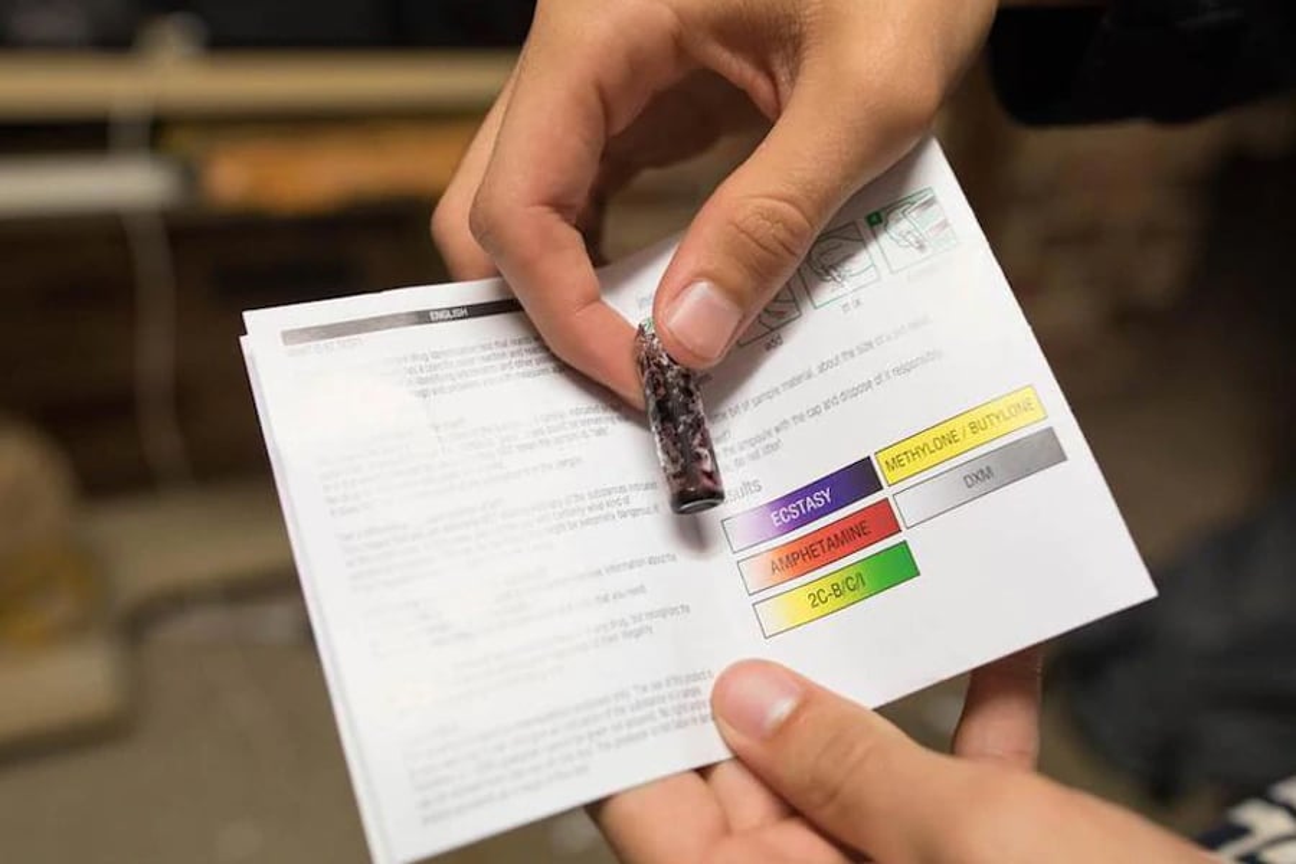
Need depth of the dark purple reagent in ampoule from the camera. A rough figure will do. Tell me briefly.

Depth: 32 centimetres.

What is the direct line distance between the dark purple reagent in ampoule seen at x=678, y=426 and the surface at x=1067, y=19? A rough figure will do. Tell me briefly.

14 centimetres or so.

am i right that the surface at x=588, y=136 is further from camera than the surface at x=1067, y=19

Nope.

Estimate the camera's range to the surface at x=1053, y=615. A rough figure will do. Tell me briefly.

31 centimetres.

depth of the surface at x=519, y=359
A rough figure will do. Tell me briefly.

Maybe 34 centimetres.

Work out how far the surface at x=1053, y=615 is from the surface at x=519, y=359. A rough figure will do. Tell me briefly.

I'd say 11 centimetres.

